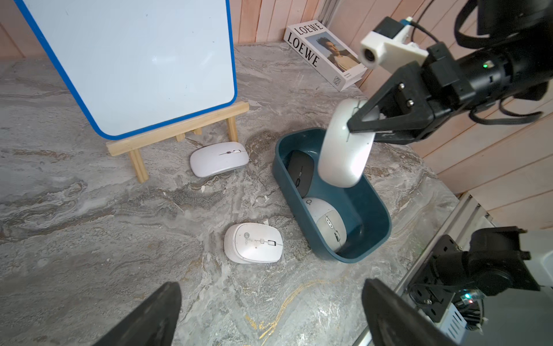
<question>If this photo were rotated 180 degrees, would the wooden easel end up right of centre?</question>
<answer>yes</answer>
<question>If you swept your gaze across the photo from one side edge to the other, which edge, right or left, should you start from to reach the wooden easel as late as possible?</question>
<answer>right</answer>
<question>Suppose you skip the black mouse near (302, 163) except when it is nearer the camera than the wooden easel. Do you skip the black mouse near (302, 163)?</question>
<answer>yes</answer>
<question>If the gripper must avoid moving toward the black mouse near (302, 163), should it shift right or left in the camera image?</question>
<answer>left</answer>
